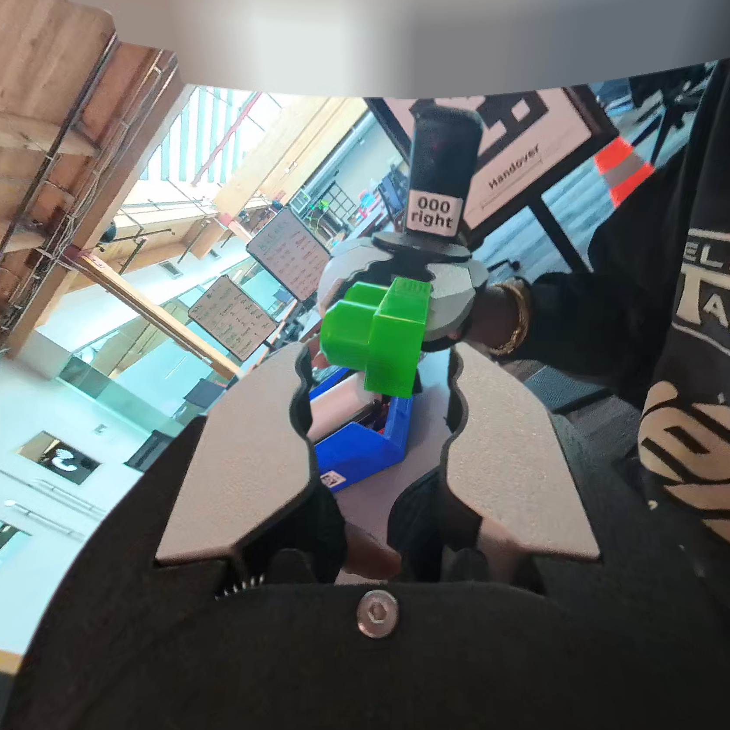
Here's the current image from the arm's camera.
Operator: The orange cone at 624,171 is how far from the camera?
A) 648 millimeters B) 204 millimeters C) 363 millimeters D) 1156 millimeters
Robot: D
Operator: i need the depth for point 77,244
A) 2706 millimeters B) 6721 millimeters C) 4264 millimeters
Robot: C
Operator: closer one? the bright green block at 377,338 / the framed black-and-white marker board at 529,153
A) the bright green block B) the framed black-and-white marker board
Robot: A
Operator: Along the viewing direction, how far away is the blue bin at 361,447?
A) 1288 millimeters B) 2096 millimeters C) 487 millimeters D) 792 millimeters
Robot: C
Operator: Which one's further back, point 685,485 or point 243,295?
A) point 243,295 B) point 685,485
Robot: A
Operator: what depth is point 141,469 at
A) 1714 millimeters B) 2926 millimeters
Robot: B
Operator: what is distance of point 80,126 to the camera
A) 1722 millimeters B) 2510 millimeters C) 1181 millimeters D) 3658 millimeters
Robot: D
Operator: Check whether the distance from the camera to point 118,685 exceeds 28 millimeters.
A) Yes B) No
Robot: A
